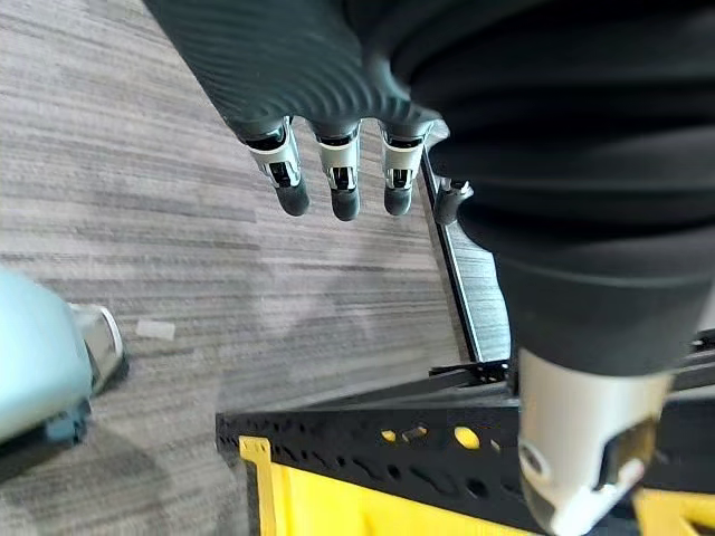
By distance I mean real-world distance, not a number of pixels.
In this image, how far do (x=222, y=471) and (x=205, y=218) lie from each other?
16.28 inches

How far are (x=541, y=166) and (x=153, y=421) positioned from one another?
1.888 ft

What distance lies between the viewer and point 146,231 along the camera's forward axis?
0.556 metres

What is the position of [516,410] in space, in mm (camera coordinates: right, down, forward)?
(65, 53, 151)

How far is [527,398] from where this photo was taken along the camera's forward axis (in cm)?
7.2

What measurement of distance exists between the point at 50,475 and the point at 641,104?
0.599 m

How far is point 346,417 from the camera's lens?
250 mm

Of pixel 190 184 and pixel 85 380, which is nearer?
pixel 85 380

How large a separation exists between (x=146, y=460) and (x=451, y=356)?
67.1 cm

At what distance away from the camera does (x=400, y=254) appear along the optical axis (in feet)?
2.946

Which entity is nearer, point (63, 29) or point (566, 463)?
point (566, 463)

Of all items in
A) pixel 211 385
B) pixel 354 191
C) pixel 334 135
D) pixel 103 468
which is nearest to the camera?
pixel 334 135

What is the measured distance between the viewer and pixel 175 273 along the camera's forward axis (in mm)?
564

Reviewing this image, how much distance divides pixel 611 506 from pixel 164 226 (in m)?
0.638

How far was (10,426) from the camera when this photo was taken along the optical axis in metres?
0.157

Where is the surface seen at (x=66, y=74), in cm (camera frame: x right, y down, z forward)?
(-47.5, -34.1, 55.2)

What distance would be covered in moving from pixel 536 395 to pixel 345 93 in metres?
0.081

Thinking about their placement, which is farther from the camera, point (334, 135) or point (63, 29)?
point (63, 29)

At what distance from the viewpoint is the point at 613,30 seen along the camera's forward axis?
0.040 meters

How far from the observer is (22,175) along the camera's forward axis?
482 mm

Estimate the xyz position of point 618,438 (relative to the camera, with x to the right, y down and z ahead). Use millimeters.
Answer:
(45, 27, 63)

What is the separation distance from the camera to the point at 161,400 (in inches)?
19.62

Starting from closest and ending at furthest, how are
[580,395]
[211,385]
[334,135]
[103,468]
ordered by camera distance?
1. [580,395]
2. [334,135]
3. [103,468]
4. [211,385]
